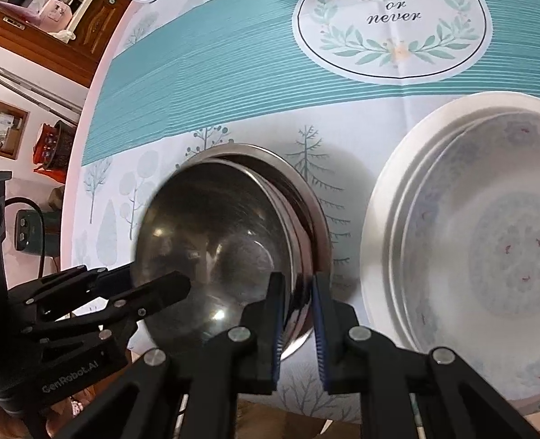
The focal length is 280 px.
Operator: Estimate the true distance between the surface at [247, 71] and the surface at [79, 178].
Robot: 35.2 centimeters
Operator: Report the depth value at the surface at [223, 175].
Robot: 14.8 centimeters
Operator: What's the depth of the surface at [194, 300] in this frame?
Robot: 17.3 centimeters
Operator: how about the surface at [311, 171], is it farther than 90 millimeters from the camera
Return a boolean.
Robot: true
